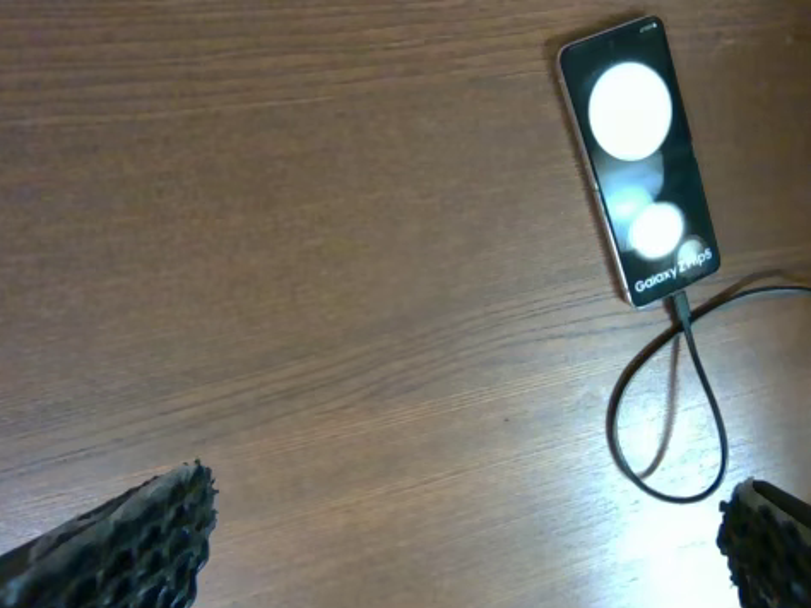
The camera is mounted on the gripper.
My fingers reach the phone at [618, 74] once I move 8.0 centimetres to the right, 5.3 centimetres up and 27.8 centimetres forward.
